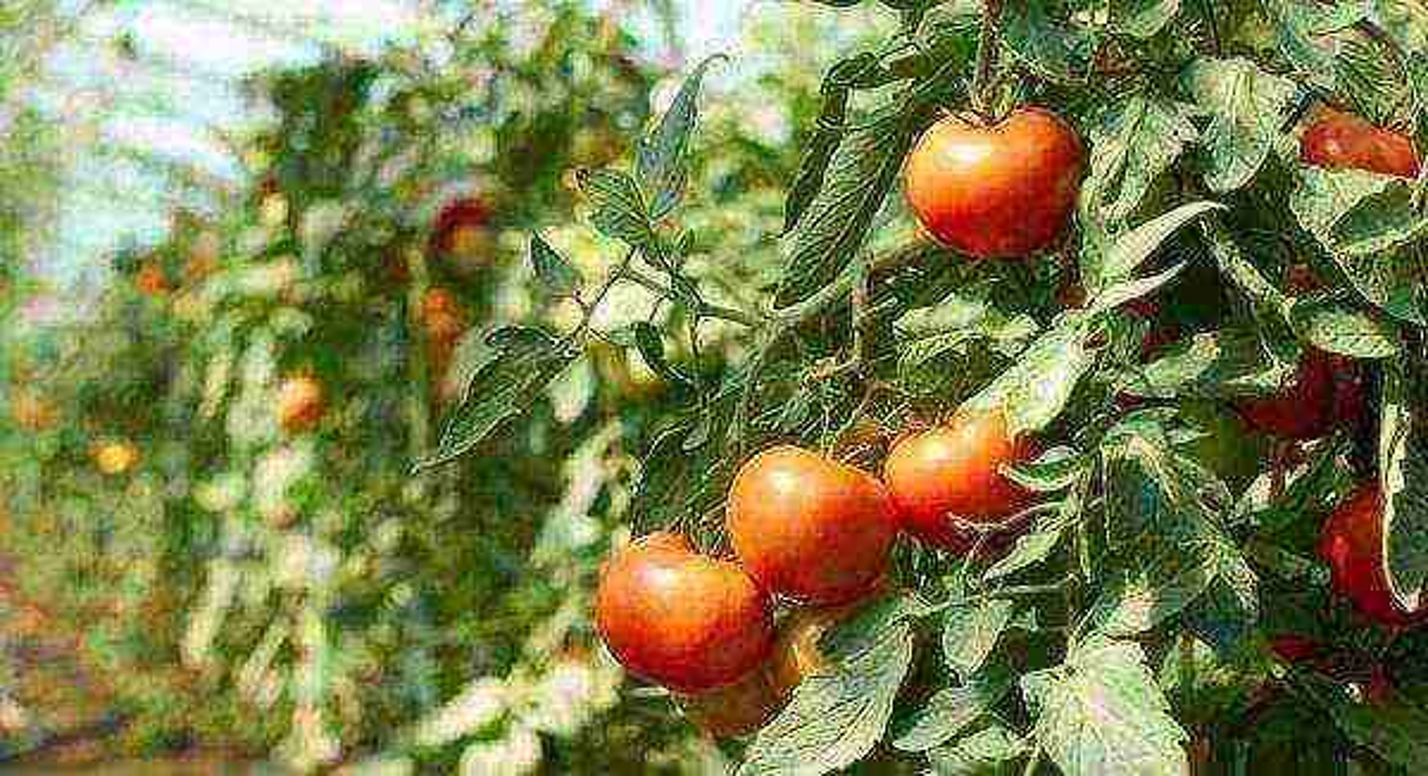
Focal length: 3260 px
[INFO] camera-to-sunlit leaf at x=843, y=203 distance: 4 feet
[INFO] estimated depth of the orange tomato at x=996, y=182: 4 feet
